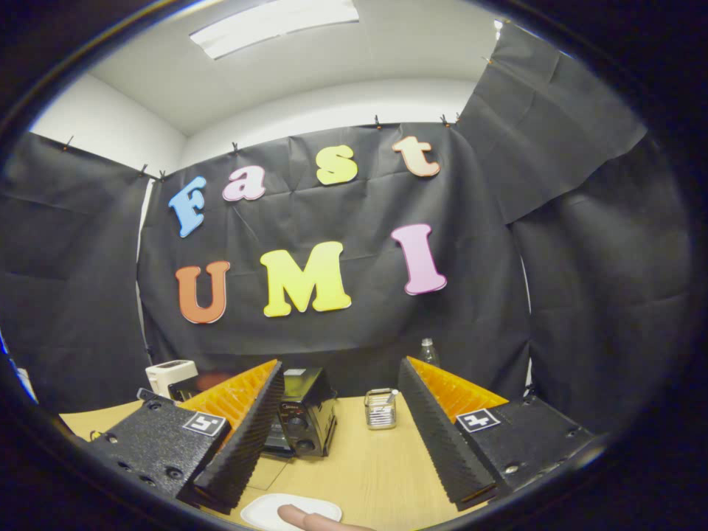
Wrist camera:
Input: is the point at x=234, y=243 closer than 45 cm to the camera
Answer yes or no.
Output: no
Input: If you stretched a string from the point at x=316, y=175 straight to the point at x=332, y=430, how long would it be (cm)? Digits only.
Output: 117.7
Input: depth from camera for the point at x=243, y=217
Give it in cm. Digits only.
Output: 103.9
Input: How far into the scene is the point at x=332, y=430, counting from the camera (cm)? Digits only.
Output: 44.0
Input: please estimate depth for the point at x=295, y=209
Give it in cm. Digits only.
Output: 104.7
Input: whats closer to the camera the point at x=336, y=319 or the point at x=316, y=175
Output: point at x=336, y=319
Input: From where this photo was taken, how far away is the point at x=189, y=168 (cm)? Digits only.
Output: 117.0
